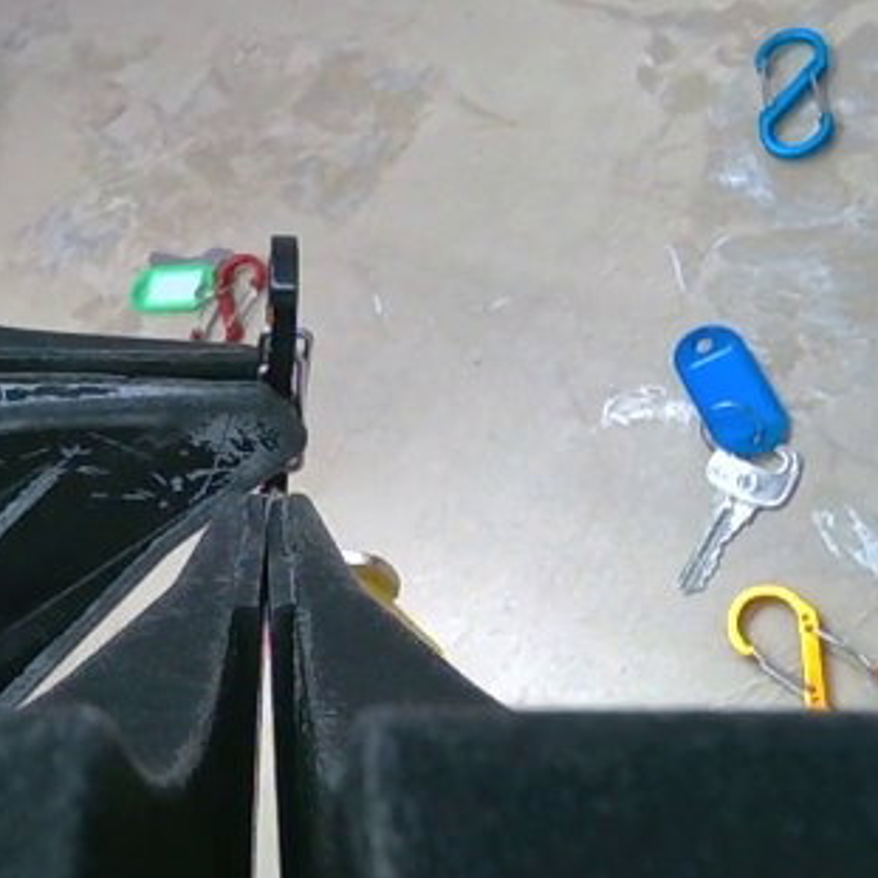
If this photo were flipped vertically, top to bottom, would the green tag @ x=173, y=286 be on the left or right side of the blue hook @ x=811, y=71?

Left

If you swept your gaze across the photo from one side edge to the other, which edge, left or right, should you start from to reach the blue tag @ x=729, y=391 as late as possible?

Left

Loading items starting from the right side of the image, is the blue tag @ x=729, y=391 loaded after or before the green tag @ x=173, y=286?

Before

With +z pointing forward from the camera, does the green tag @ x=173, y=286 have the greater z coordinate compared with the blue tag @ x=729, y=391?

Yes

